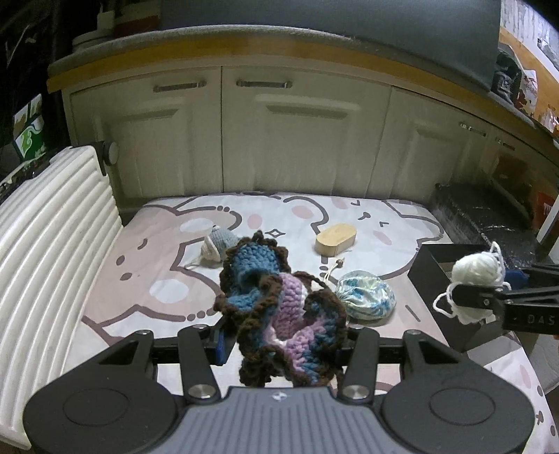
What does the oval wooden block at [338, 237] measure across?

Around 0.050 m, I'd say.

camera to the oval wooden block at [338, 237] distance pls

0.444 m or so.

